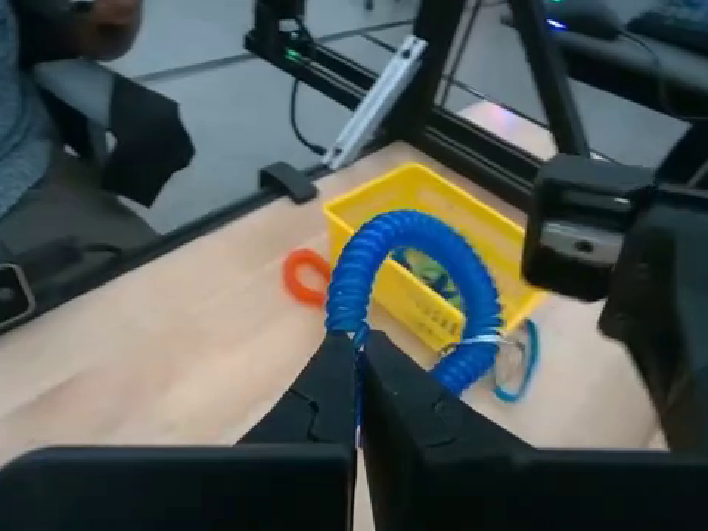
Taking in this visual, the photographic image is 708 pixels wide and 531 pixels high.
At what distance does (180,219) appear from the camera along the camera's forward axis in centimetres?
39.2

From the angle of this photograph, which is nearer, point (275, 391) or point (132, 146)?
point (275, 391)

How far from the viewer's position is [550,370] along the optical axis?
35.3 centimetres

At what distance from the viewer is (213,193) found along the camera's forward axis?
1650 mm

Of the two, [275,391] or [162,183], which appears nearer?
[275,391]

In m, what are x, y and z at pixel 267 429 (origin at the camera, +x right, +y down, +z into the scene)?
(-0.011, 0.021, 0.061)

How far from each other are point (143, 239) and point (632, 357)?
335 millimetres

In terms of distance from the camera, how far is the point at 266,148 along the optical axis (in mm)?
1892

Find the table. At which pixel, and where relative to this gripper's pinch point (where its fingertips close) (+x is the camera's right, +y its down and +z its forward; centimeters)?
[186,339], offset (-11.5, 3.1, 20.4)

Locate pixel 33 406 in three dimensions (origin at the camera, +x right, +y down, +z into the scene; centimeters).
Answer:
(-18.8, 8.3, 26.2)

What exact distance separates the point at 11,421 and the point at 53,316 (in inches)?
2.99

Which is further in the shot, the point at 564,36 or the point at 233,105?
the point at 233,105

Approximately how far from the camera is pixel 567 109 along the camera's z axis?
0.42m

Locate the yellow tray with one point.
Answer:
(440, 269)

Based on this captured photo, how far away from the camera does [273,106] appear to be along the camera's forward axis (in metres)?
2.12

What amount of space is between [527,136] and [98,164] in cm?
62.0

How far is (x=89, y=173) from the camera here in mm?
670

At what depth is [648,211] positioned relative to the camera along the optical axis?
6.01 inches

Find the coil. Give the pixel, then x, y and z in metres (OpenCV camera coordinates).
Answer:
(345,328), at (-0.002, 0.014, 0.109)

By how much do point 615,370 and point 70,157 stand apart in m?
0.75
